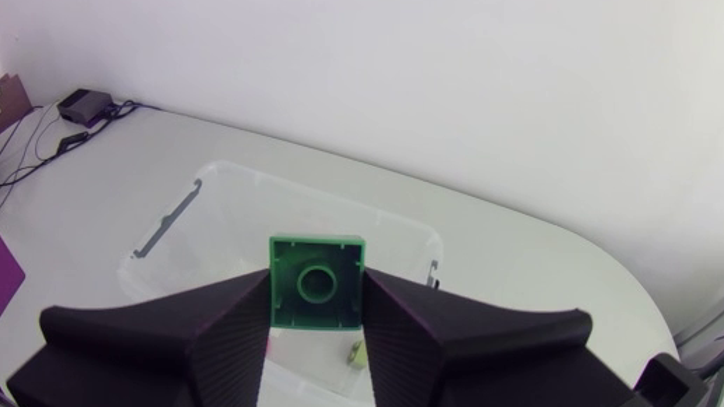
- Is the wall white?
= Yes, the wall is white.
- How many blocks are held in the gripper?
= The gripper is holding one block.
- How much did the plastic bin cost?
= The photo can't show its price.
- Is the spot at (367, 284) nearer to the camera than the spot at (398, 122), or the other way round?
= spot at (367, 284)
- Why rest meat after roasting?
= Resting lets the juices settle back through the meat, so less runs out when it is cut.
- Quick sanity check: the green brick at pixel (317, 272) more than 24 centimetres out from the camera?
= No.
- I'm trying to tell which is farther from the camera, the spot at (333, 192) or the spot at (241, 355).
= spot at (333, 192)
- The spot at (144, 168) further away than the spot at (398, 403)?
= Yes.
